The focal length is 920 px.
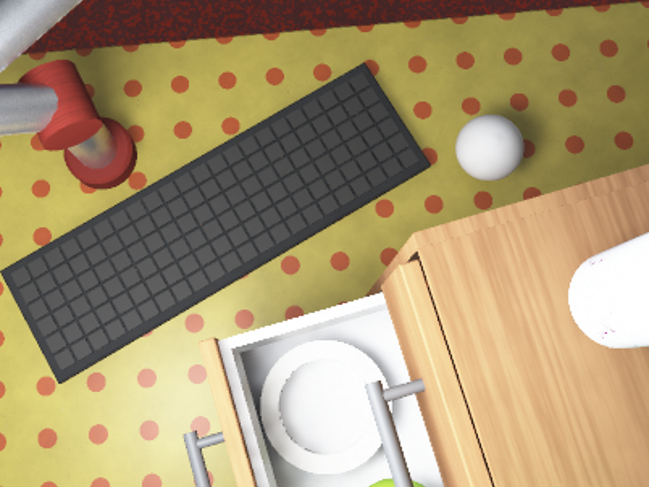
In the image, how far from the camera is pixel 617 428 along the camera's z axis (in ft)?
1.67

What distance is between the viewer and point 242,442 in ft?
2.12

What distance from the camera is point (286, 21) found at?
5.766 ft

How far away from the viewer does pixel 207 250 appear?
3.018 ft

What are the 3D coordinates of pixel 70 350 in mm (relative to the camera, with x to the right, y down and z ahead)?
(-253, 106, 904)

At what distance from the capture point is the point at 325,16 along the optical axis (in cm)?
176.1

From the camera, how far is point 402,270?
0.53 metres

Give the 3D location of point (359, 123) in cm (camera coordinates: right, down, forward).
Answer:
(3.5, -12.5, 94.4)

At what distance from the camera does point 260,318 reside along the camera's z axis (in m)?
0.93

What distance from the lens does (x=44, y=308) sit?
90.7 cm
